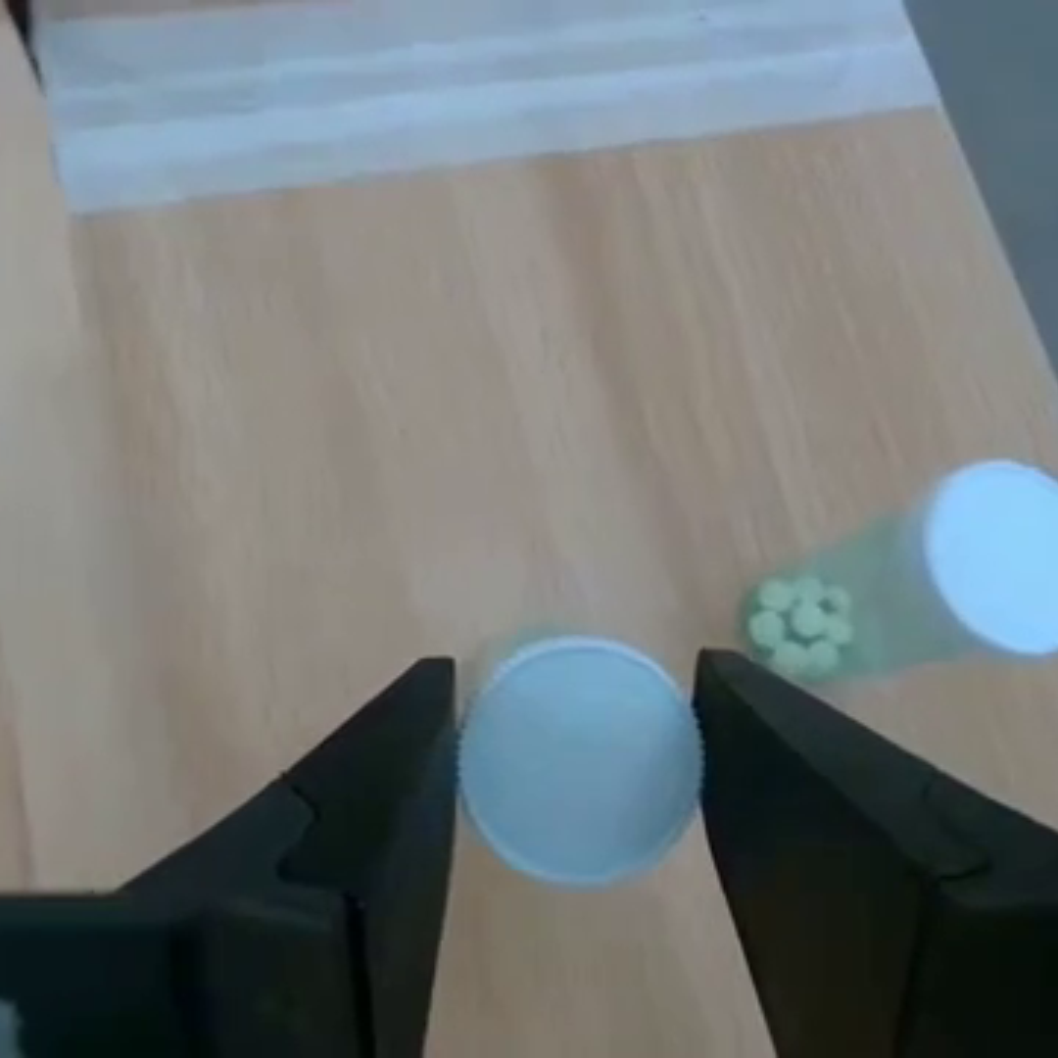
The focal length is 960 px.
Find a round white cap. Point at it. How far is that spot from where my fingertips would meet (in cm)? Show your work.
Where the fingertips would meet: at (575, 697), depth ≈ 10.9 cm
Round white cap: at (1009, 533), depth ≈ 12.7 cm
Ahead = object depth - fingertip depth = 12.7 - 10.9 = 1.8 cm
Right of the fingertips ≈ 6.0 cm
Down from the fingertips ≈ -1.9 cm
Straight-line distance = √(ahead² + right² + down²) = √(1.8² + 6.0² + (-1.9)²) = 6.5 cm
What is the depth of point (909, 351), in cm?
20.3
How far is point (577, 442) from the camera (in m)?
0.183
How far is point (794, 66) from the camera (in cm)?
21.7
